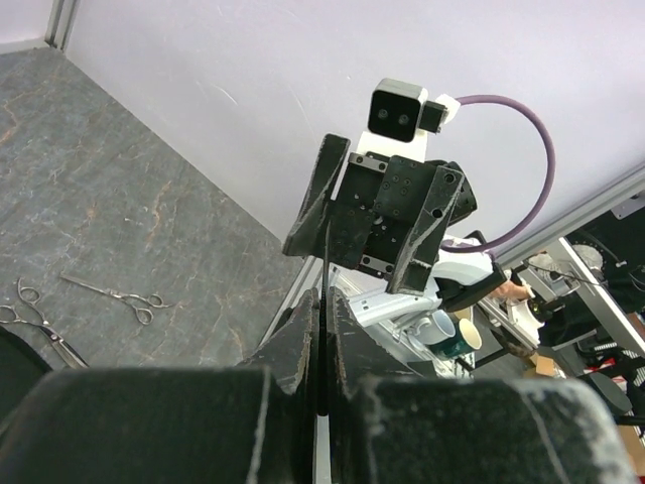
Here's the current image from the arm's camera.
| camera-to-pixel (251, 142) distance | 86.1cm |
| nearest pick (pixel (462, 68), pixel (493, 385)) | pixel (493, 385) |
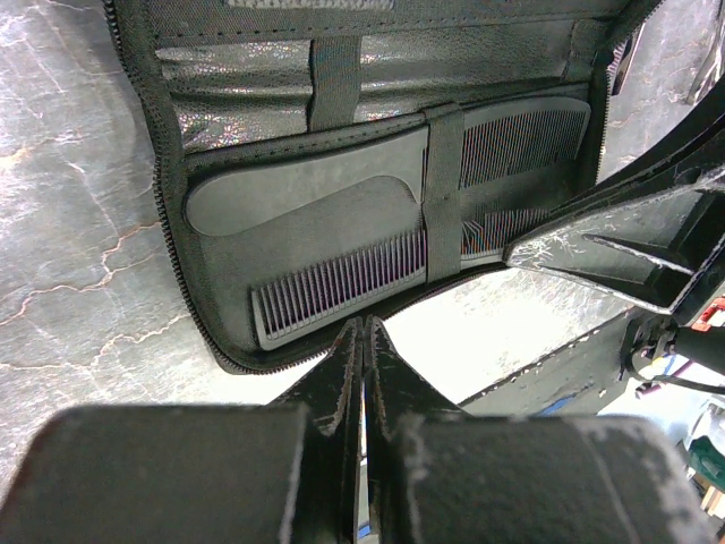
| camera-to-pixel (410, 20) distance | 15.0cm |
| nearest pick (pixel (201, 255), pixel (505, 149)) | pixel (201, 255) |
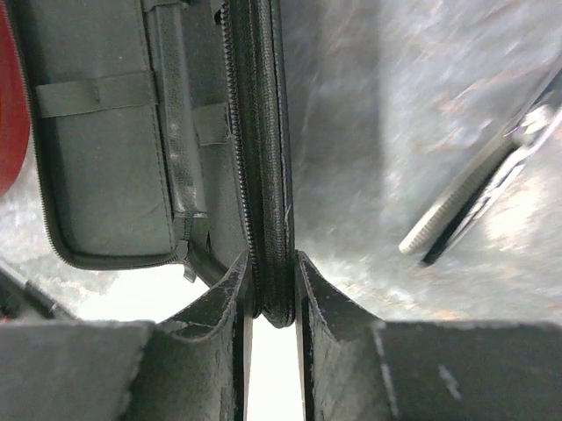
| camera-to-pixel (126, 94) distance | 20.0cm |
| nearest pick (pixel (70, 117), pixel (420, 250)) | pixel (420, 250) |
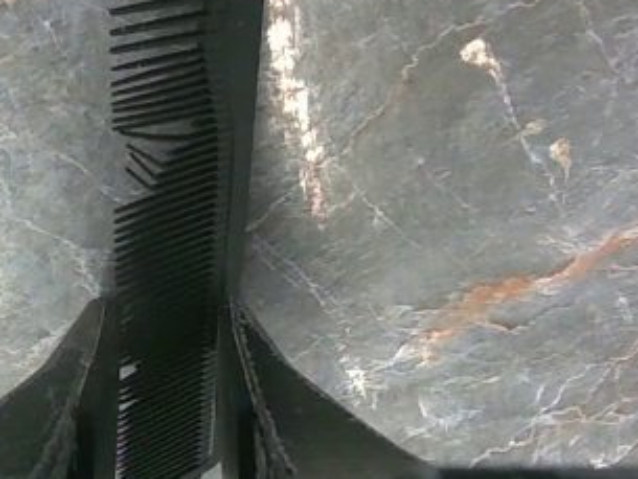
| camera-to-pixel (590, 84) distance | 14.5cm |
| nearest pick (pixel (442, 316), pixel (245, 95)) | pixel (245, 95) |
